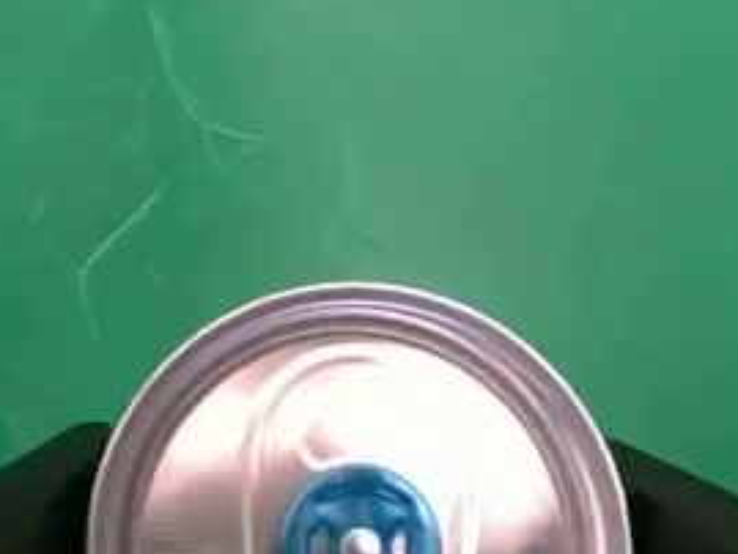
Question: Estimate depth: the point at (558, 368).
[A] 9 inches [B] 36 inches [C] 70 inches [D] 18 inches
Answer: A

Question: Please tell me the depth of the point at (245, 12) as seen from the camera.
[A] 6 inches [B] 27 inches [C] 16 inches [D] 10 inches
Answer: D

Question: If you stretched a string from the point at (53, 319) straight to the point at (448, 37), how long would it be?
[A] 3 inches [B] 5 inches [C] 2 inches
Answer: B

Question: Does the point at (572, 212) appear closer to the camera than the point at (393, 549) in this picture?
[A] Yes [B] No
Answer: B

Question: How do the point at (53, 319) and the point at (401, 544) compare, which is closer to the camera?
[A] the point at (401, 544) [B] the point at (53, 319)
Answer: A

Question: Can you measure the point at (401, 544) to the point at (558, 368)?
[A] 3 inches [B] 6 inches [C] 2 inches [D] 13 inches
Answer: B

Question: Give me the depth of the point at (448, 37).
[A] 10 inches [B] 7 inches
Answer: A

